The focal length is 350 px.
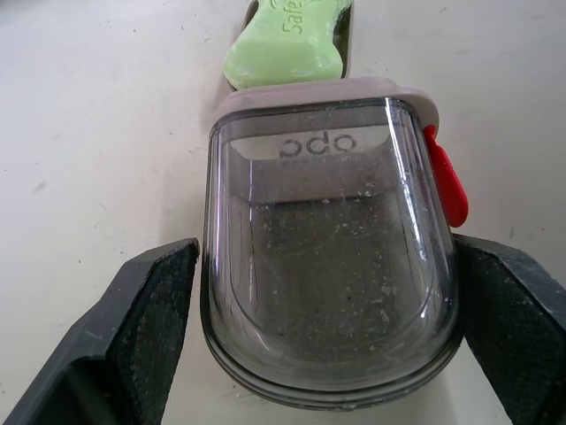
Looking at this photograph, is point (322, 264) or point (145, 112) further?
point (145, 112)

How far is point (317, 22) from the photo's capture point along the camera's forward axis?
14.9cm

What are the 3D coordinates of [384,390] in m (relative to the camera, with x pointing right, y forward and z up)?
(0.022, 0.075, -0.039)

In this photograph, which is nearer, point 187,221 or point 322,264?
point 322,264

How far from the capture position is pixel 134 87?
7.18 inches

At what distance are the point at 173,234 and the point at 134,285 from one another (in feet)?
0.21

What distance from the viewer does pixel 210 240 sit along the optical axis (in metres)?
0.09

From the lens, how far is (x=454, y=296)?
82 millimetres

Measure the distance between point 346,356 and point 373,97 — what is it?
0.07 meters

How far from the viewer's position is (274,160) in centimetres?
9.9

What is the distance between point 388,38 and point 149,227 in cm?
15.0

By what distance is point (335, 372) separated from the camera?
2.98 inches

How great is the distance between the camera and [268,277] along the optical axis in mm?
85

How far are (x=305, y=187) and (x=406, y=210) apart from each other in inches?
1.05

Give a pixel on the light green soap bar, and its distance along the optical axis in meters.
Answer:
(283, 44), 0.144 meters

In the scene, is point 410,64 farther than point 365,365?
Yes

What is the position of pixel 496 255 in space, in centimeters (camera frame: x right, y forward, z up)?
(4.6, 7.5, -0.9)

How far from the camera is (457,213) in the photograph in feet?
0.32
